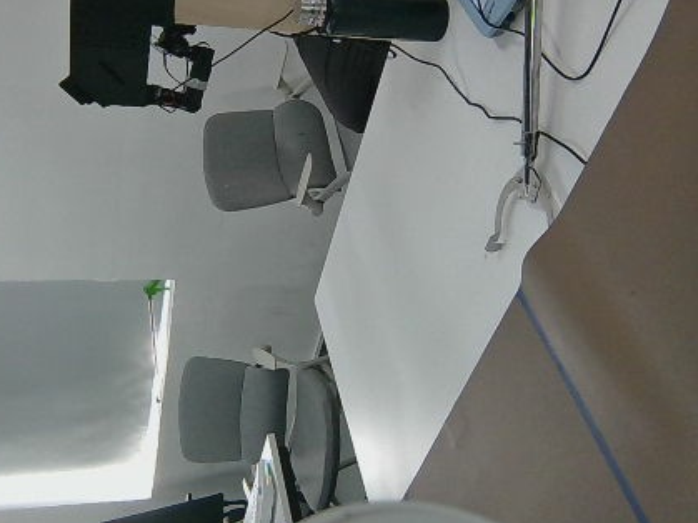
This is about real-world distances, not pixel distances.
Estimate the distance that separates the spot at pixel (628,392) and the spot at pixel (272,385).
Around 2.438m.
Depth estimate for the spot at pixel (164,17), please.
The camera is 1.122m from the spot at pixel (164,17).
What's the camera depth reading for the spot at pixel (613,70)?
Maybe 0.800m.
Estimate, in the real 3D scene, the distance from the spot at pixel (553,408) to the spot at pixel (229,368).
approx 2.432m
